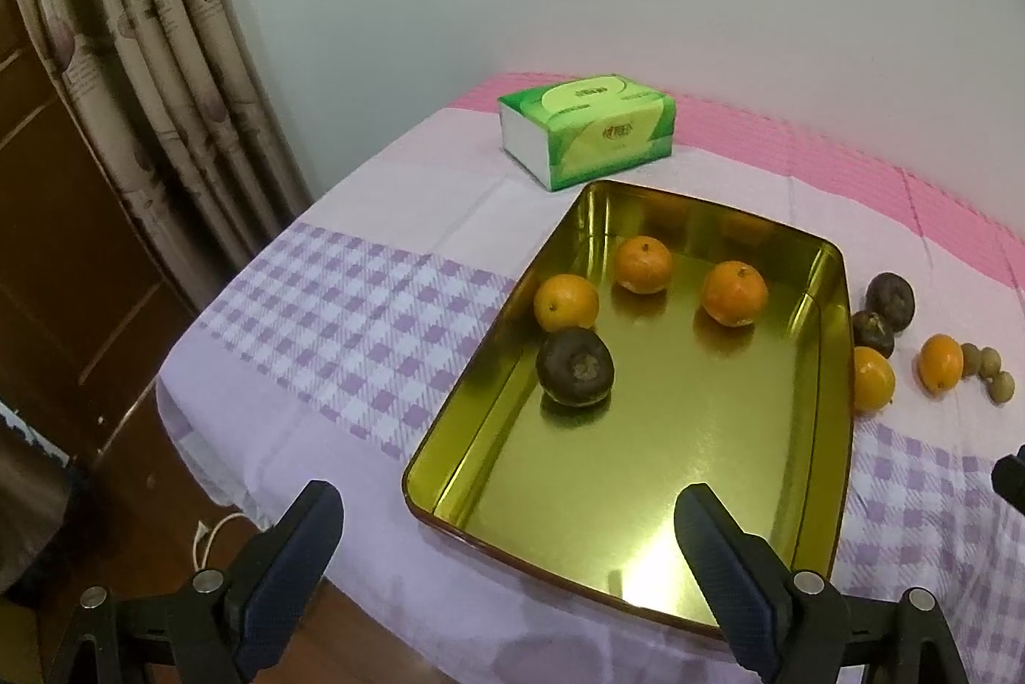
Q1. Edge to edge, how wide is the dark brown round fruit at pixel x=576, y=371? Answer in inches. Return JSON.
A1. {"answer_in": 1.5}

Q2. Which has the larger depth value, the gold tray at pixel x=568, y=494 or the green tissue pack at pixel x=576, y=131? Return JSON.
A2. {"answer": "green tissue pack"}

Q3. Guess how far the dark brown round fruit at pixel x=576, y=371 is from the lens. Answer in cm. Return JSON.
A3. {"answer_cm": 22.3}

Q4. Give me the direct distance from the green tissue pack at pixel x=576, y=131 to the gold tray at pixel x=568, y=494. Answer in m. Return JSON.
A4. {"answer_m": 0.268}

